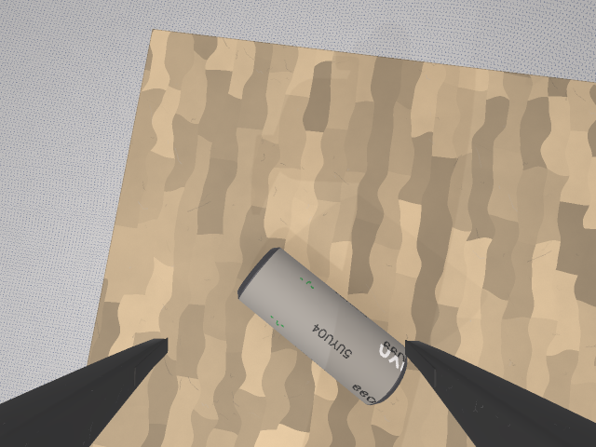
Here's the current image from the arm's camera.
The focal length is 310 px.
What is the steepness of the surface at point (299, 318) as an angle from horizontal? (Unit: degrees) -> ~7 deg.
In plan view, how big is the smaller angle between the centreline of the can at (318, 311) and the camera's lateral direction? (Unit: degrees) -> ~38 deg.
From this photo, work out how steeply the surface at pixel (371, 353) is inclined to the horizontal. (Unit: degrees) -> ~20 deg.
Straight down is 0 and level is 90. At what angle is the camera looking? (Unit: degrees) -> ~5 deg.
